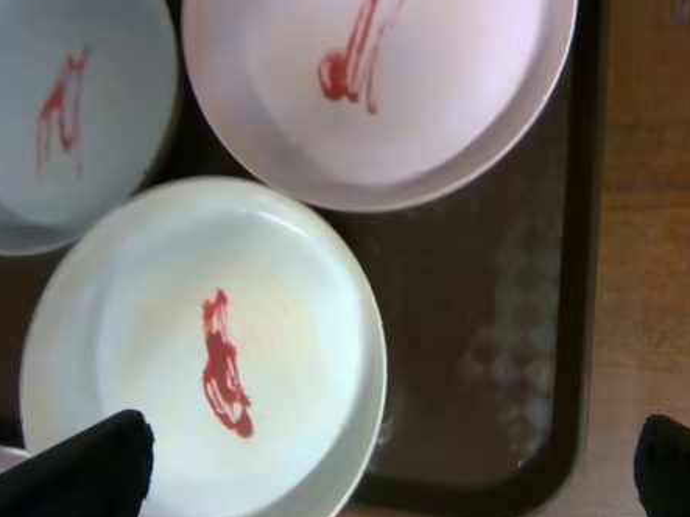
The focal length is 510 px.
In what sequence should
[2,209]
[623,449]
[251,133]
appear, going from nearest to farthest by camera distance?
[623,449]
[251,133]
[2,209]

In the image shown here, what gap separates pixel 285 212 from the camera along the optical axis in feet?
0.812

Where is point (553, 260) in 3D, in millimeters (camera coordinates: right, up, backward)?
(98, -1, -229)

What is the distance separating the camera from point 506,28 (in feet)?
0.765

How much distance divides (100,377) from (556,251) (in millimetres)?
247

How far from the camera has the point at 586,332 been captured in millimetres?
222

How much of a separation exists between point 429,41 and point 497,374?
0.165 m

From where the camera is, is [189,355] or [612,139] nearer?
[612,139]

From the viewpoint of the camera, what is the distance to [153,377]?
0.905 feet

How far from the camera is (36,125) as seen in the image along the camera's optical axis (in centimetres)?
31.6

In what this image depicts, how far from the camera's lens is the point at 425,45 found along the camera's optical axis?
9.67 inches

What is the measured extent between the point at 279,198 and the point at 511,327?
126 mm

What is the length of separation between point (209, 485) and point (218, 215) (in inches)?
5.33

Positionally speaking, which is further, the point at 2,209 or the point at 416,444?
the point at 2,209

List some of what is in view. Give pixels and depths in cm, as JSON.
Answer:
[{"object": "dark brown tray", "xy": [497, 312], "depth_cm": 23.4}]

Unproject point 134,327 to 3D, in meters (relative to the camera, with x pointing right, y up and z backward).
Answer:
(-0.111, -0.037, -0.281)

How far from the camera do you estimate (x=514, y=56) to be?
232 millimetres

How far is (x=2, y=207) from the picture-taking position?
318 mm
